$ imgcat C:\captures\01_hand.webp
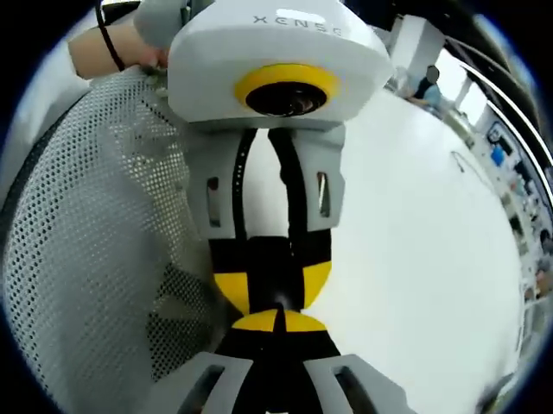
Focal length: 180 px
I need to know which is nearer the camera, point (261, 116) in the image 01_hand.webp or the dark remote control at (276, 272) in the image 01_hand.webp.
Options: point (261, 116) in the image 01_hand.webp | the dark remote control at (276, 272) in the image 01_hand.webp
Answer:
point (261, 116) in the image 01_hand.webp
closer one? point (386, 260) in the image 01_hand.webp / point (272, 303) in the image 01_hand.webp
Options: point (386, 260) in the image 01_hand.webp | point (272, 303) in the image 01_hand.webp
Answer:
point (272, 303) in the image 01_hand.webp
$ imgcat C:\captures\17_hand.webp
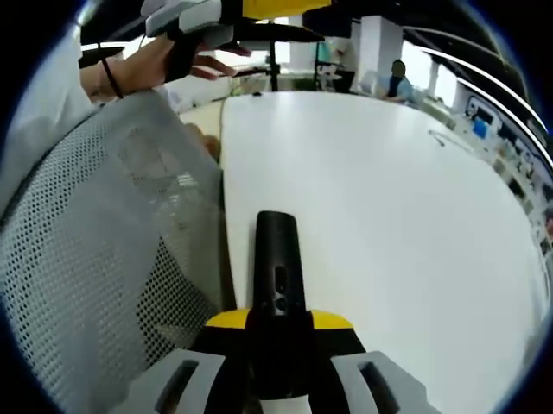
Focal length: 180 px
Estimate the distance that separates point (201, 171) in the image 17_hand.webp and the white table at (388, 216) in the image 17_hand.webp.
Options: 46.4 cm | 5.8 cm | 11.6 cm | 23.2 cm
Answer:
23.2 cm
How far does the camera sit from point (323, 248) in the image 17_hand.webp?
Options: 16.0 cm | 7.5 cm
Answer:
16.0 cm
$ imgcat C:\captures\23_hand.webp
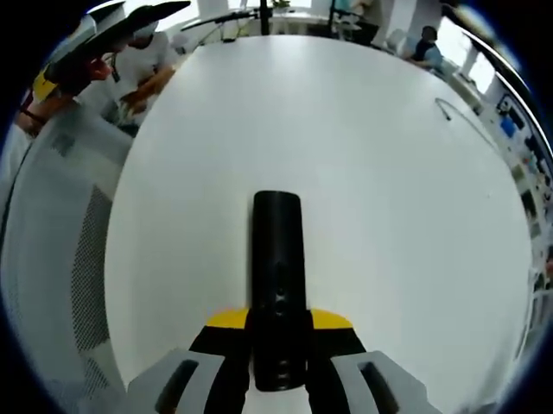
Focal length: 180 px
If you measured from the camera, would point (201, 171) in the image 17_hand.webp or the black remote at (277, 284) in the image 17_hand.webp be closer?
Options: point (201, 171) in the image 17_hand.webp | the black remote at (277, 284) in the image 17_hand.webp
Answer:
the black remote at (277, 284) in the image 17_hand.webp
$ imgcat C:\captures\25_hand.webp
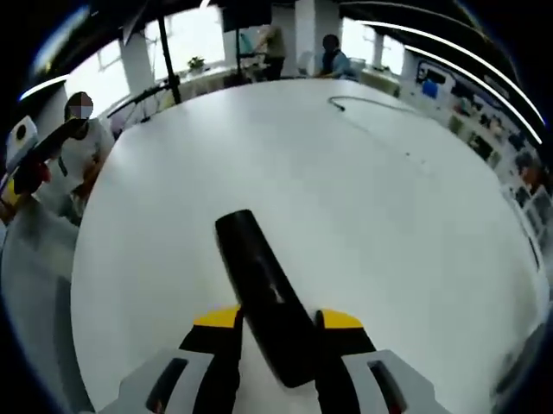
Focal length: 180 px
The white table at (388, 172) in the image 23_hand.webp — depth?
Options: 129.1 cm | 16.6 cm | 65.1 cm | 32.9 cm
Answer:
16.6 cm
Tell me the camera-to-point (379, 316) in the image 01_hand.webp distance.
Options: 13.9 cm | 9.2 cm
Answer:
13.9 cm
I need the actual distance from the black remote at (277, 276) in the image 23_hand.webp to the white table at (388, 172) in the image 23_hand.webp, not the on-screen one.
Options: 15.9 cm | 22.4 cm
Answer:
15.9 cm
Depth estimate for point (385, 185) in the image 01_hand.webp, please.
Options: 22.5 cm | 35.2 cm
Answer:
22.5 cm
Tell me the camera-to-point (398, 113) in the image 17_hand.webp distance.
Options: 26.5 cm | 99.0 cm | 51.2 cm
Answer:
51.2 cm
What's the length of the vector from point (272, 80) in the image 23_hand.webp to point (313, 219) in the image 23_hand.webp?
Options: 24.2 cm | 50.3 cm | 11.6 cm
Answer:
24.2 cm
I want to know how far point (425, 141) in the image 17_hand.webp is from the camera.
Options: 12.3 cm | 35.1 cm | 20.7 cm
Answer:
35.1 cm
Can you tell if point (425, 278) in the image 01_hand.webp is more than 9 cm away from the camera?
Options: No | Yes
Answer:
Yes
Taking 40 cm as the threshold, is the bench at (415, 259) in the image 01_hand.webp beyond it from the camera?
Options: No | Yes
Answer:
No
